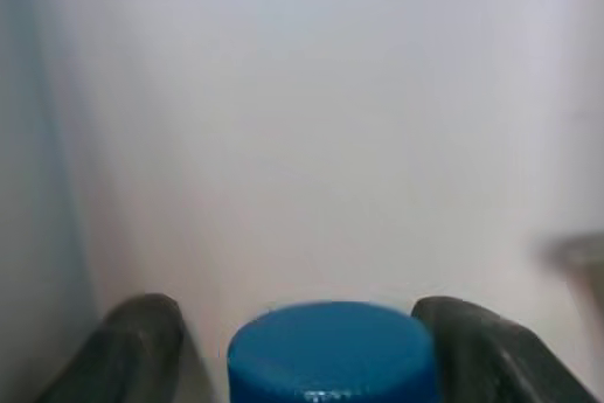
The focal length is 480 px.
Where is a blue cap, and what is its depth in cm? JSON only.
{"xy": [333, 380], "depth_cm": 6.4}
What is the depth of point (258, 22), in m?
0.090
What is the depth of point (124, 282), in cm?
9.8
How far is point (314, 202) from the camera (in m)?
0.099
